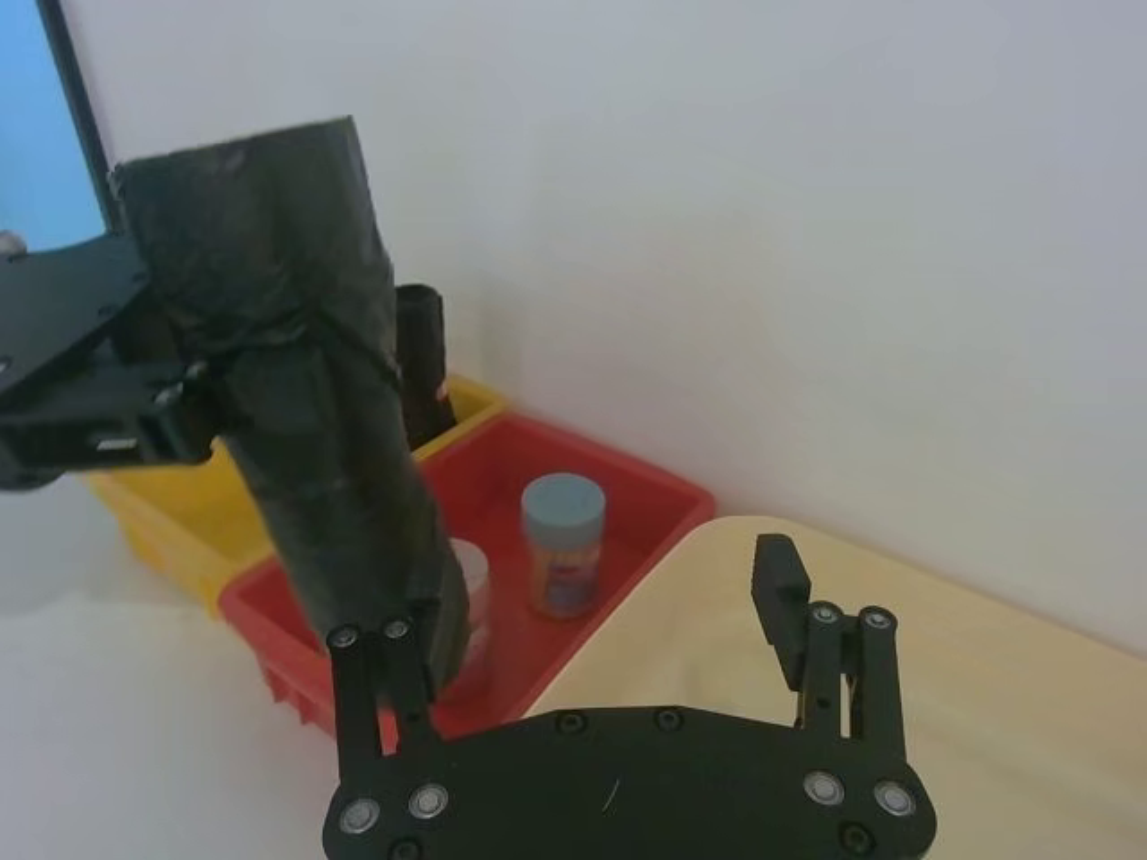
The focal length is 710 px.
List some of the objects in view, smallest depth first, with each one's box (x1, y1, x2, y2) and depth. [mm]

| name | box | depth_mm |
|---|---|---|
| beige wooden board | [534, 518, 1147, 860] | 361 |
| white lidded jar | [441, 538, 491, 702] | 380 |
| jar with gray lid | [522, 473, 606, 618] | 401 |
| yellow plastic bin | [86, 374, 505, 616] | 501 |
| red plastic bin | [220, 412, 713, 736] | 505 |

